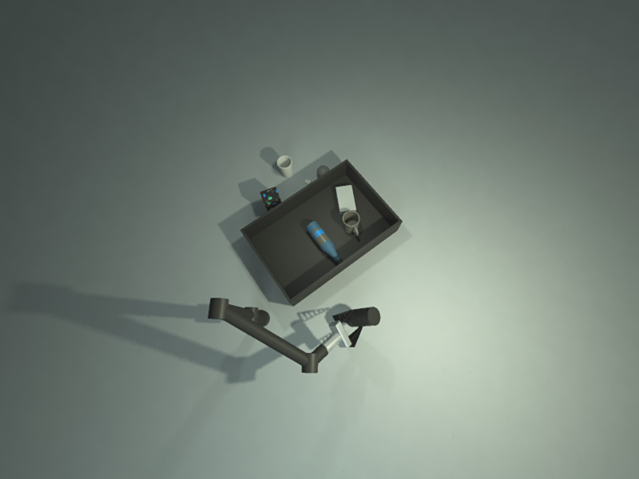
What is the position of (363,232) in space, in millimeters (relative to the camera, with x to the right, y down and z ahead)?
(211, -32, 1424)

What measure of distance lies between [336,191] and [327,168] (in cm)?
12.5

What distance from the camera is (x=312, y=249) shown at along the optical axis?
141.0 centimetres

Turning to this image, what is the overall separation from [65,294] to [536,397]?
2.094 m

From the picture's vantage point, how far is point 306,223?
1.453 m

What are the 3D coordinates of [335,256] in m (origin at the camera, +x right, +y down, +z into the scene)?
(0.074, 0.077, 1.347)

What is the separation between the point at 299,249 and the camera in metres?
1.414

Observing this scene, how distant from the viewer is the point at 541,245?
136.4 cm

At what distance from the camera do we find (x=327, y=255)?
55.03 inches

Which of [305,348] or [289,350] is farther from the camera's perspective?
[305,348]

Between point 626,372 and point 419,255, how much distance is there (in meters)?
0.904

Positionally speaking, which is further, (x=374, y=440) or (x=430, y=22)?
(x=430, y=22)

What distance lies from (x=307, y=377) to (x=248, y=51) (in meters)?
1.872

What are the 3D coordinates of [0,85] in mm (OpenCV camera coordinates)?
(-1980, -954, 1853)

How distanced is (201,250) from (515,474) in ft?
5.126

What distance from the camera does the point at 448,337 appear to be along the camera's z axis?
4.134ft

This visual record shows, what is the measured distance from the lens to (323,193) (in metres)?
1.500

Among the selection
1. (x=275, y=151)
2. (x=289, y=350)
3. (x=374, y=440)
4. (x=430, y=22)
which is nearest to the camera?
(x=289, y=350)

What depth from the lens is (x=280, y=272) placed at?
138.3 centimetres

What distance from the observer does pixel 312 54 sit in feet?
5.915

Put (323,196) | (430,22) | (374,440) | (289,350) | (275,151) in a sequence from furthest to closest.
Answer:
(430,22) → (275,151) → (323,196) → (374,440) → (289,350)

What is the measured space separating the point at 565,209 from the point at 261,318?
1.490 metres
